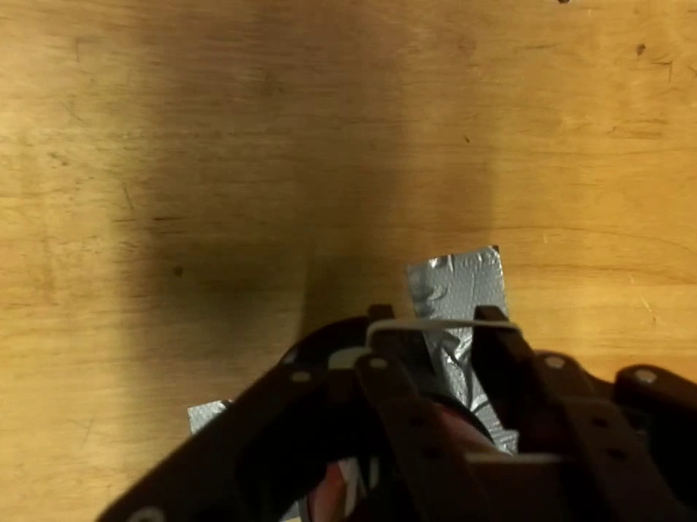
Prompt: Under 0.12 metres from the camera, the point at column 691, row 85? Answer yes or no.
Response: No.

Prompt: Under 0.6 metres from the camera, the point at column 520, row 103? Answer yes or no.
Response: Yes.

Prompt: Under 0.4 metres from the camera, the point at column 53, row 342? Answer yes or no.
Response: Yes.

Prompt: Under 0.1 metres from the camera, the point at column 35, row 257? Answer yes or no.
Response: No.

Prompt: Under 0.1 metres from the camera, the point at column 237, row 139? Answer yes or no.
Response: No.

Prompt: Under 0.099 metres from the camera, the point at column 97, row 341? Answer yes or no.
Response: No.

